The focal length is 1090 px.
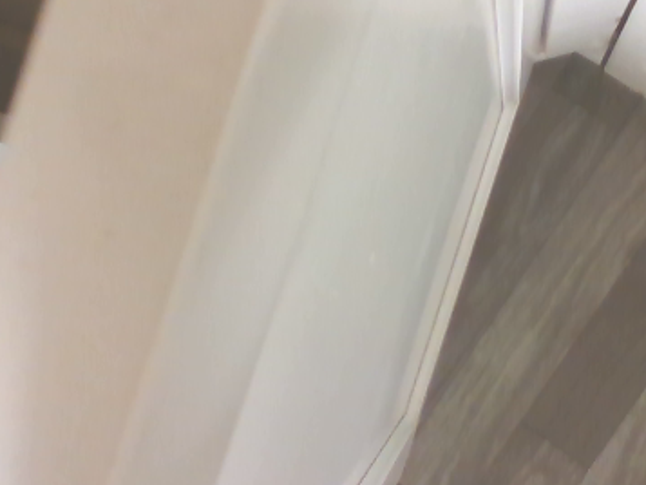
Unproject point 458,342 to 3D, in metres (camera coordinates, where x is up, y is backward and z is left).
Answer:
(-0.081, -0.879, -0.109)

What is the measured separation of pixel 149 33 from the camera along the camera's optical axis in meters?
0.099

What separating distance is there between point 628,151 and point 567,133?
0.162 ft

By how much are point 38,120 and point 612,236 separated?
31.36 inches

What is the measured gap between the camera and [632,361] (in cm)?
85.5

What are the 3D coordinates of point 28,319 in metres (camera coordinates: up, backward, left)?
(-0.007, -0.101, 0.027)

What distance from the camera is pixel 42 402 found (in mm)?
101

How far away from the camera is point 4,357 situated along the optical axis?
10.1 cm

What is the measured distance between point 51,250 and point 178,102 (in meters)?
0.018

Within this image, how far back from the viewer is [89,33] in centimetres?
9.9

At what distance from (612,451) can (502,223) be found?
199 mm

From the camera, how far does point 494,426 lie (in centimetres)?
87.6

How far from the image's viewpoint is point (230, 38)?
0.322 ft

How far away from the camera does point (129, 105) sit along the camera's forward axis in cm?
9.9

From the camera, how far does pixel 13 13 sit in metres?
0.784

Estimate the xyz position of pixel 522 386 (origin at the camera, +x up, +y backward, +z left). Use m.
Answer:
(-0.115, -0.871, -0.159)

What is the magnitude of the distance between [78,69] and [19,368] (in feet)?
0.090

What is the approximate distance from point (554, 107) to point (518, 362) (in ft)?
0.672
